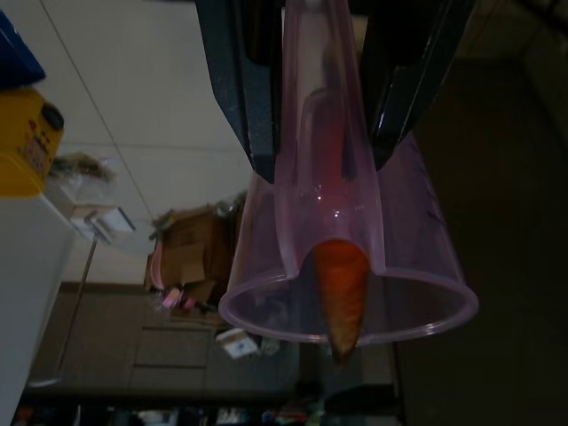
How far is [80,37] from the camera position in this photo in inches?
32.90

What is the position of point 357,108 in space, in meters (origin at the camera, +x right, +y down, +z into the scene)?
(0.017, -0.026, 0.084)

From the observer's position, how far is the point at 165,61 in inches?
34.69

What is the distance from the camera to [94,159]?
1200mm

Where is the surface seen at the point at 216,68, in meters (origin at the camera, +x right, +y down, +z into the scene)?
(-0.013, -0.028, 0.066)

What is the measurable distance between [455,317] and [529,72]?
0.973 metres

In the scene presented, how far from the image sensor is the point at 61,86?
0.951 metres

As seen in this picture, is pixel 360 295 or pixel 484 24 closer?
pixel 360 295

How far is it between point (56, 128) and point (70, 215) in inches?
19.35

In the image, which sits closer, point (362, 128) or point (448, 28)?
point (448, 28)

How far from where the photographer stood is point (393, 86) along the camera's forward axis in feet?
0.223

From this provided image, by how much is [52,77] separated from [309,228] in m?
1.118

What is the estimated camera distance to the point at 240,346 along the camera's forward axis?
162.3cm

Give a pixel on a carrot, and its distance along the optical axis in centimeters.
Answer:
[342, 296], 10.4 centimeters

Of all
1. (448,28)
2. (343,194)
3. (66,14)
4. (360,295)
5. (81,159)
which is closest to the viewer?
(448,28)

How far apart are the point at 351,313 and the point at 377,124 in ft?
0.196

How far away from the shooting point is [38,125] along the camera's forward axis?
37.85 inches

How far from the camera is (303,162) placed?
85 mm
